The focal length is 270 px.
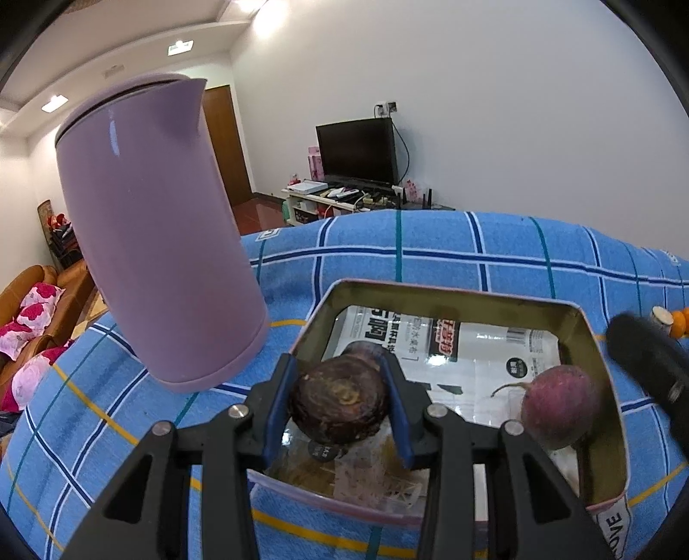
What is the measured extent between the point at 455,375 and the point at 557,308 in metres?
0.098

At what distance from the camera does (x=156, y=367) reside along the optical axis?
0.562 ft

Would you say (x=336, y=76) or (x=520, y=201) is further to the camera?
(x=336, y=76)

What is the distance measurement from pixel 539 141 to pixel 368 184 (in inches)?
44.67

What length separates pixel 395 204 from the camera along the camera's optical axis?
1.404 meters

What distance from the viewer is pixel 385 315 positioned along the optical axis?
0.212 meters

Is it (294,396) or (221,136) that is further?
(221,136)

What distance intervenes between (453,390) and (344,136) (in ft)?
6.222

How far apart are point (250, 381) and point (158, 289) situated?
98 mm

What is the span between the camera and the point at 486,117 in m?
0.937

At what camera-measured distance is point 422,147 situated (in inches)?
53.35

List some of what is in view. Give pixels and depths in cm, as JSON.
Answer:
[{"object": "rectangular metal tin", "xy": [452, 295], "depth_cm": 18.0}, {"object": "dark brown round fruit", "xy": [338, 407], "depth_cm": 8.9}]

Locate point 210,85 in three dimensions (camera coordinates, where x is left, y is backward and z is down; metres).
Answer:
(1.965, -2.761, -3.247)

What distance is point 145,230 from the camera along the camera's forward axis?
123mm

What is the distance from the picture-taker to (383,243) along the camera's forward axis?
246mm

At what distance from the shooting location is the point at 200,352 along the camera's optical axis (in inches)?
6.82

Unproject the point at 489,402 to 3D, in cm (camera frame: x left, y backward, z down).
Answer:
(-10.2, -14.5, 7.2)

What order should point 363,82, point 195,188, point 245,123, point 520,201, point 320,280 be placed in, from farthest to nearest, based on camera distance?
point 245,123
point 363,82
point 520,201
point 320,280
point 195,188
